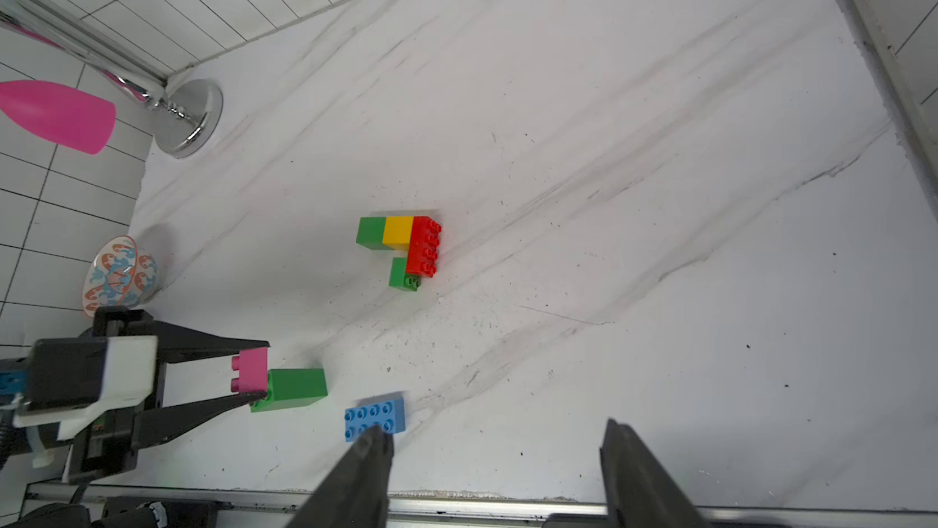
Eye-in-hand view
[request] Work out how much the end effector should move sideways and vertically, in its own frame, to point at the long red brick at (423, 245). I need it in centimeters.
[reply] 8.9 centimeters left, then 12.2 centimeters down
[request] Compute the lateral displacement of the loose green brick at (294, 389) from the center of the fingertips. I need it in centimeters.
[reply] 22.6 centimeters left
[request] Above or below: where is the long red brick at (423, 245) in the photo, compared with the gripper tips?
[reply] above
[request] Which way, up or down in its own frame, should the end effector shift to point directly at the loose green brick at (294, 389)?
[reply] down
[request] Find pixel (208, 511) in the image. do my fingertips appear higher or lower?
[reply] higher
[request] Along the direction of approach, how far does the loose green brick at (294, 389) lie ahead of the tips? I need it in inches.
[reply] 9.3 inches
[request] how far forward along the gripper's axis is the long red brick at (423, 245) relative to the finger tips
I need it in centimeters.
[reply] 32.0 centimeters
